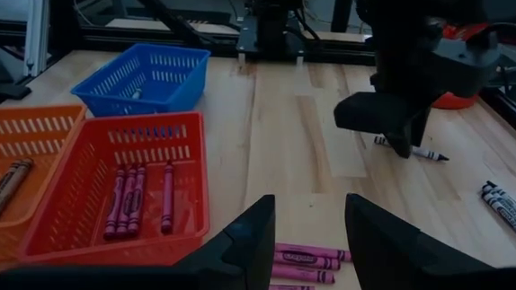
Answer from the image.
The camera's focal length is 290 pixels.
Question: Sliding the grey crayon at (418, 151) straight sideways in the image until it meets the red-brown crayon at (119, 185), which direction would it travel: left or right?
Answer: left

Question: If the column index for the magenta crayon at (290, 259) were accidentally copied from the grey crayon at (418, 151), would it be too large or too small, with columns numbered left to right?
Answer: too large

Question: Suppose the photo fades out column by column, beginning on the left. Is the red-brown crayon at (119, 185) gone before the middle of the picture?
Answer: yes

